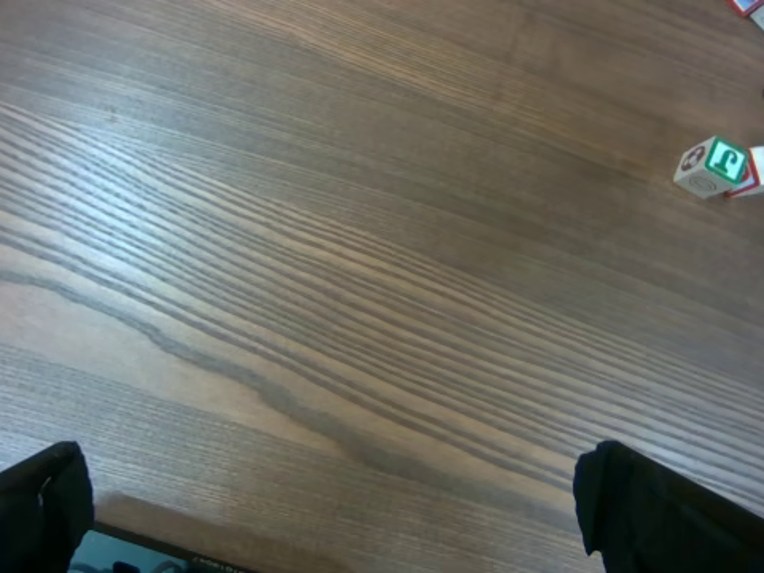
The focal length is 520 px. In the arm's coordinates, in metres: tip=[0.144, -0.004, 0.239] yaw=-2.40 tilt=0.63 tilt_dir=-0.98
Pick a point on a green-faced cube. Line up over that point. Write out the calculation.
Green-faced cube: pixel (713, 161)
Where the gripper would land: (299, 401)
Gap right in the picture ≈ 0.296 m
Gap up in the picture ≈ 0.172 m
Picture right, in the arm's axes = (cos(yaw), sin(yaw)) = (cos(-2.40), sin(-2.40)) = (-0.737, -0.675)
Picture up, in the arm's axes = (-sin(yaw), cos(yaw)) = (0.675, -0.737)
Move = gap right × picture right + gap up × picture up = 0.296 × (-0.737, -0.675) + 0.172 × (0.675, -0.737) = (-0.102, -0.327) m
Target = tip + move = (0.144, -0.004) + (-0.102, -0.327) = (0.042, -0.331) m
Distance to move = √((-0.102)² + (-0.327)²) = 0.343 m
Already lined up (within 0.02 m)? 0.343 ≥ 0.02, so no
